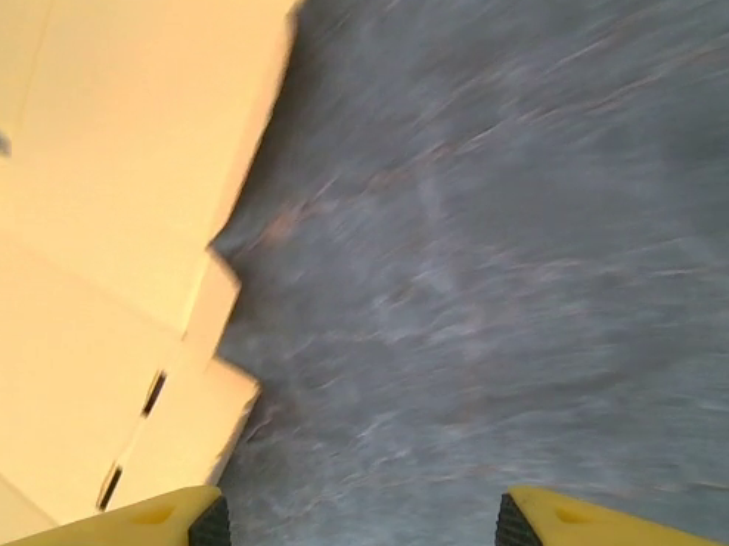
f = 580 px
### What's nearer the camera in this picture, the paper box near (74, 239) or the spot at pixel (447, 270)?
[A] the paper box near (74, 239) [B] the spot at pixel (447, 270)
[B] the spot at pixel (447, 270)

### Estimate the distance between the camera and the spot at pixel (419, 328).
[A] 204 mm [B] 142 mm
[A] 204 mm

### What's the z-distance of the spot at pixel (16, 154) from the camera?
[A] 297 mm [B] 723 mm [C] 463 mm
[A] 297 mm

### How far into the scene is the spot at pixel (490, 256), counting from the camera?
[A] 195 mm [B] 40 mm [C] 89 mm
[A] 195 mm

### Quick one: depth of the spot at pixel (551, 53)?
[A] 102 mm [B] 190 mm [C] 54 mm
[B] 190 mm

### Measure how far the spot at pixel (472, 443) and the paper box near (74, 239) are from each other.
[A] 141 mm [B] 209 mm [C] 308 mm
[B] 209 mm

